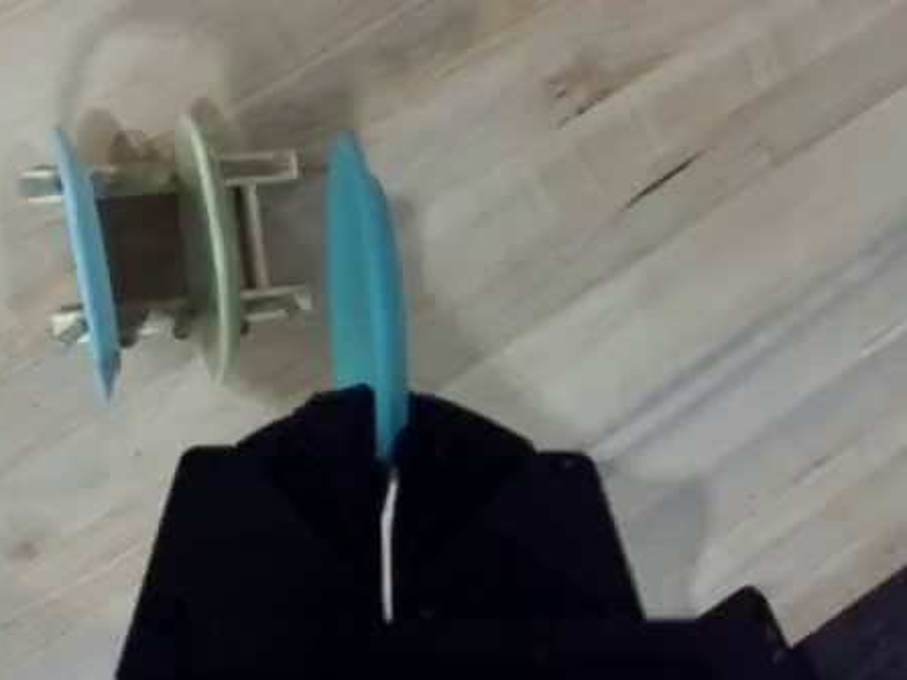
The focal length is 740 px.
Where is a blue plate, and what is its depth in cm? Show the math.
Pixel: (86, 257)
Opposite edges: (67, 137), (113, 387)
Size in the image = sqrt((113 - 67)**2 + (387 - 137)**2) = 254 px
Physical size ~ 9.7 cm
Depth = focal length * physical size / size in the image = 740 * 9.7 / 254 = 28.3 cm
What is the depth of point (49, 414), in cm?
38.3
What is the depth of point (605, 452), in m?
0.461
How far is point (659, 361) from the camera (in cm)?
45.6
